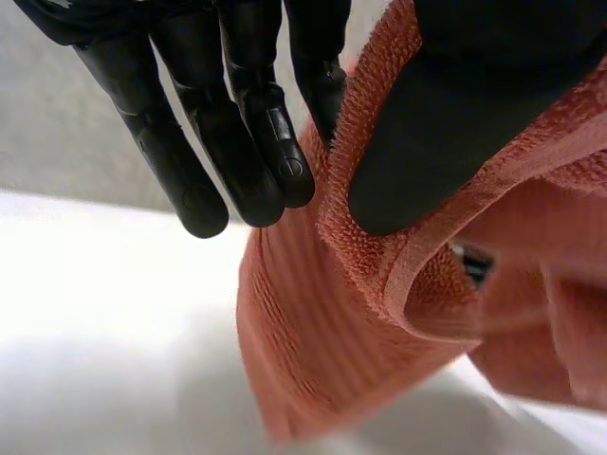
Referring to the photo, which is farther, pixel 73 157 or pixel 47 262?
pixel 73 157

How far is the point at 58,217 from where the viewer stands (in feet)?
1.507

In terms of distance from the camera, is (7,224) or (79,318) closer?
(79,318)

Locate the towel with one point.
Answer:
(321, 360)

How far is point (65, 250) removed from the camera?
35.8 centimetres

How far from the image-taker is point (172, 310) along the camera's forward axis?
0.296 m

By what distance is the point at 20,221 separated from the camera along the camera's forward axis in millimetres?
409

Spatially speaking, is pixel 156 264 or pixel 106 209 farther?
pixel 106 209

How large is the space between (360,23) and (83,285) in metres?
0.677

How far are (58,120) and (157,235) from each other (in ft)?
0.791

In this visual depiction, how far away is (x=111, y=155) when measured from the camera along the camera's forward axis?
0.582 meters

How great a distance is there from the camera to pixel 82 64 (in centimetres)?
53.0

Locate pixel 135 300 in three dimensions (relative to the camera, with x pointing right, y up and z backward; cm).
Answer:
(-13.5, -5.6, -29.5)

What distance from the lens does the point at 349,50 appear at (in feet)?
2.376

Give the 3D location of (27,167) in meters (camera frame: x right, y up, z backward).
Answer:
(-0.402, 0.092, -0.534)

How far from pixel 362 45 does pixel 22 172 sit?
0.629 metres

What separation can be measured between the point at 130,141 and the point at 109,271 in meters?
0.326

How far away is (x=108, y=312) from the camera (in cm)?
26.9
